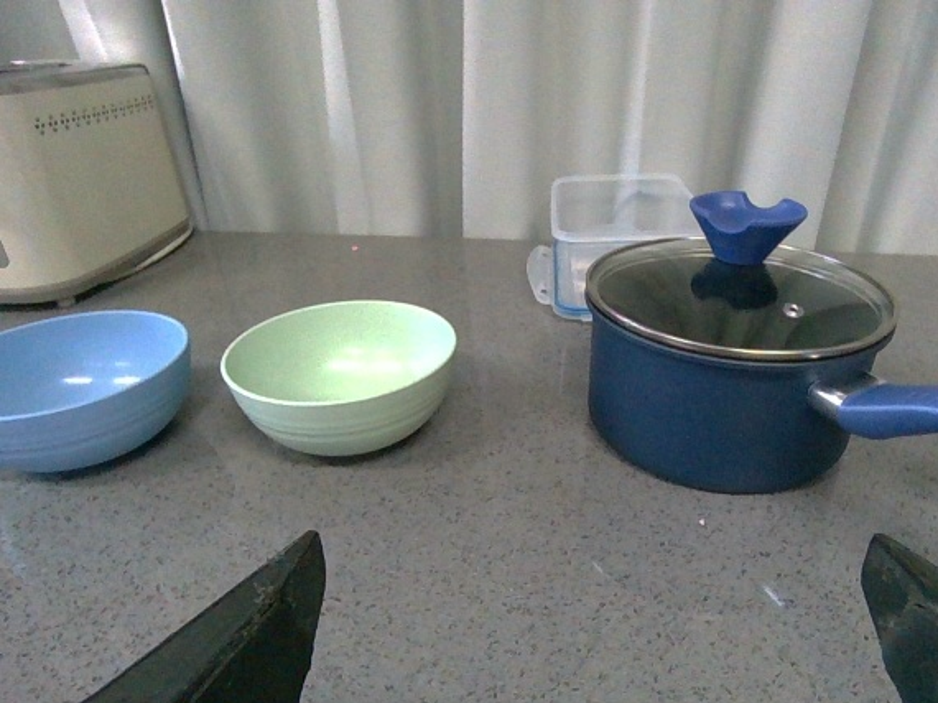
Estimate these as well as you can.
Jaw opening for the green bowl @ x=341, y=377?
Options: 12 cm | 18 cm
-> 12 cm
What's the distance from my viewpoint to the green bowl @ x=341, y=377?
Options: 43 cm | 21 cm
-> 43 cm
